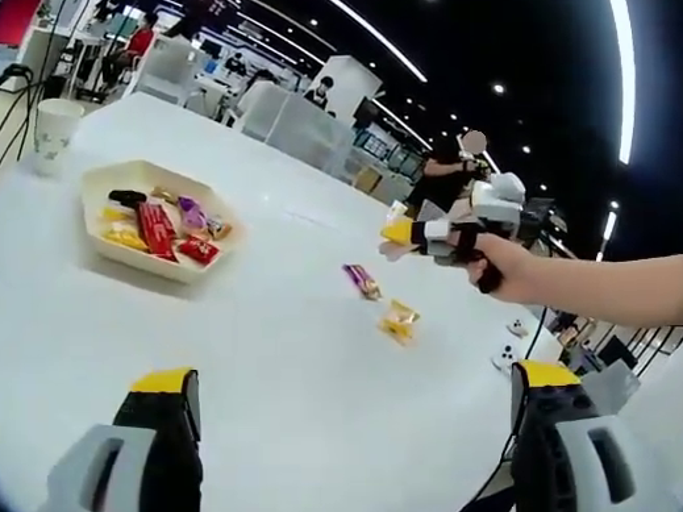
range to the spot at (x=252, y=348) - 23 cm
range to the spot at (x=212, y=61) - 432 cm
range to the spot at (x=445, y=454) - 23 cm
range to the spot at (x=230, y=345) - 22 cm
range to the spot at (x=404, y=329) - 40 cm
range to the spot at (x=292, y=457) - 16 cm
